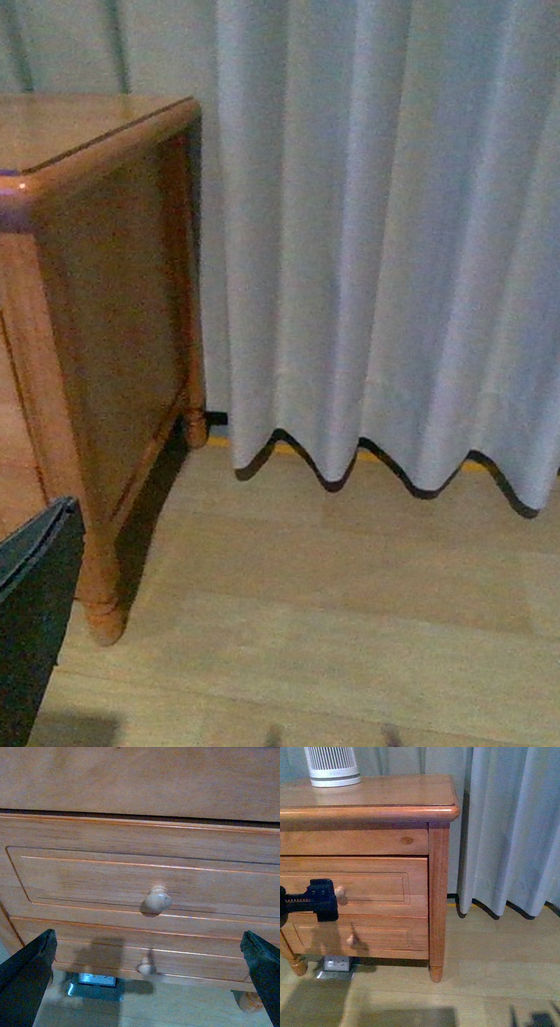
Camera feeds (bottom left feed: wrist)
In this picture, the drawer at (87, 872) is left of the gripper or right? left
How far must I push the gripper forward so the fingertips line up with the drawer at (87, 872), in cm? 12.2 centimetres
